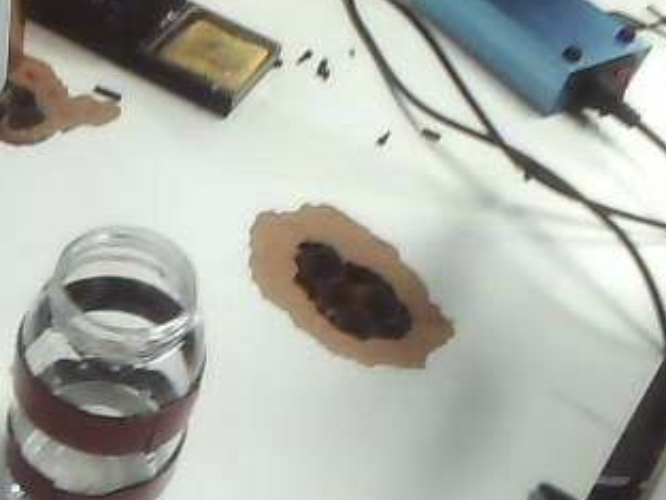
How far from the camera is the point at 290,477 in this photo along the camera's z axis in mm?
400

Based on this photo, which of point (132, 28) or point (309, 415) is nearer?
point (309, 415)

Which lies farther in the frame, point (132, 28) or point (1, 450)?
point (132, 28)

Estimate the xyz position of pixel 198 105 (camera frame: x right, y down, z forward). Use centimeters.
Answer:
(-7.7, -8.3, 55.2)

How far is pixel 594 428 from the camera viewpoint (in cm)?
46.9

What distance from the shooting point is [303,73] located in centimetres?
60.1

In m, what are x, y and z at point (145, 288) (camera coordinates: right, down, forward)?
(-0.058, 0.012, 0.295)

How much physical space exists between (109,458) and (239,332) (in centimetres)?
15.4

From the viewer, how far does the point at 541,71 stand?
2.099ft

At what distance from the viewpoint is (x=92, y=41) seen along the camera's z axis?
0.56m

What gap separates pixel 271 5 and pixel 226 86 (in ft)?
0.39

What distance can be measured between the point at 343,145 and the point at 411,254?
8.5cm

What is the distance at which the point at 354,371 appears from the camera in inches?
17.72

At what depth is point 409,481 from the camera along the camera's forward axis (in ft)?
1.37

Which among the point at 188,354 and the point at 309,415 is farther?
the point at 309,415

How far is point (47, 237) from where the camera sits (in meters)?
0.45

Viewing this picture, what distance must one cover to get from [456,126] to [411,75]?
0.05 metres
